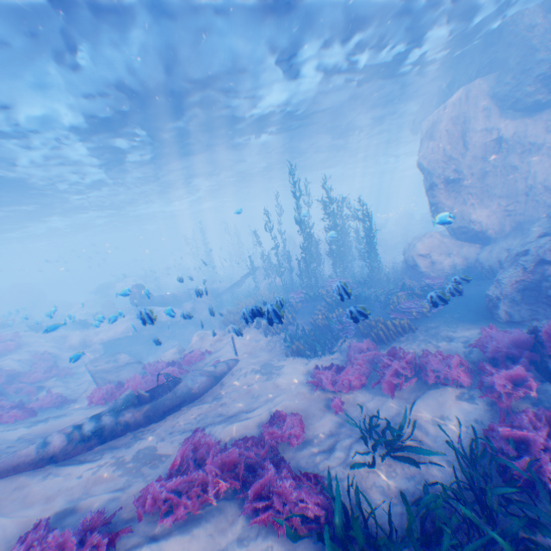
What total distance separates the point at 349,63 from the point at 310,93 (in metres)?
2.85

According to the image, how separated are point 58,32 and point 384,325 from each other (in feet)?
49.1

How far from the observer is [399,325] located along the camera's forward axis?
10.4 meters

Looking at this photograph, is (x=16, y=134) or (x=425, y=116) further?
(x=425, y=116)

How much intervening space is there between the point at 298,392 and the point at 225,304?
14310mm

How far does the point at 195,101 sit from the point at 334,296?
1266 cm

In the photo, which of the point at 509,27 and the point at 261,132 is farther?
the point at 261,132

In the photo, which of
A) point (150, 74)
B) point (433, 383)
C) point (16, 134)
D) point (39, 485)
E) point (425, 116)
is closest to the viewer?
point (39, 485)

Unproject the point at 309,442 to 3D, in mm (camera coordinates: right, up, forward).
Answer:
(831, -4070, 6730)

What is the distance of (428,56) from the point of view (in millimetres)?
14977

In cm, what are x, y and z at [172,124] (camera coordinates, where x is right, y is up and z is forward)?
(-619, 909, 1658)

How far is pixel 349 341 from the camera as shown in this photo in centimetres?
1076

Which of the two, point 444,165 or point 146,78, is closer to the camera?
point 146,78

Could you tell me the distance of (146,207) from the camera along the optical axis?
39.4 meters

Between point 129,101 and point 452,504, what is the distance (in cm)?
1813

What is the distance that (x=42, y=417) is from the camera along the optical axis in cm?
977

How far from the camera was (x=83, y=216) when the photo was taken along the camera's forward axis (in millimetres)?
36938

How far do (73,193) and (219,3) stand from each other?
24.1m

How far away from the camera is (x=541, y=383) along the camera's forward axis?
19.9 ft

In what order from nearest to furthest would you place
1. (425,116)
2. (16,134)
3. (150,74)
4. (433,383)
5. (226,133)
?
(433,383) → (150,74) → (16,134) → (226,133) → (425,116)

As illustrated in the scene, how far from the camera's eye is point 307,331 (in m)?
12.7

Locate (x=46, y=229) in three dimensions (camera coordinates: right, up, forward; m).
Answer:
(-33.52, 6.76, 40.41)

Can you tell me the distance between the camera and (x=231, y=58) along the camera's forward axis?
11.9m
